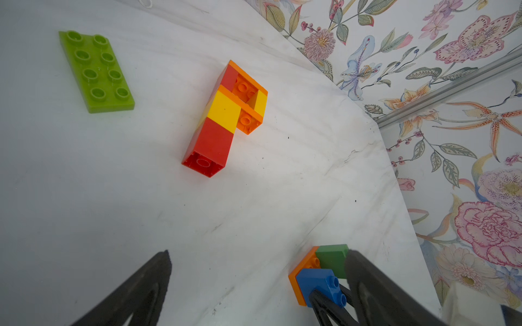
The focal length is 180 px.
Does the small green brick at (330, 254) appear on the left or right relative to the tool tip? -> right
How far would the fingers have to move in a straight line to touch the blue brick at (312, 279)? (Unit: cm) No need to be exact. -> 12
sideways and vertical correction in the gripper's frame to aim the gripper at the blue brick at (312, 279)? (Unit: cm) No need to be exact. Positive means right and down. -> [5, 9]
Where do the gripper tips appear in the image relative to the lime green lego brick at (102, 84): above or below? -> below
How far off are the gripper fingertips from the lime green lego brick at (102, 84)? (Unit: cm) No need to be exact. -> 17
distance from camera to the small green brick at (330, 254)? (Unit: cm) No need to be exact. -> 21
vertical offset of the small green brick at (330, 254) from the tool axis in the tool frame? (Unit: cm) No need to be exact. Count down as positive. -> 10
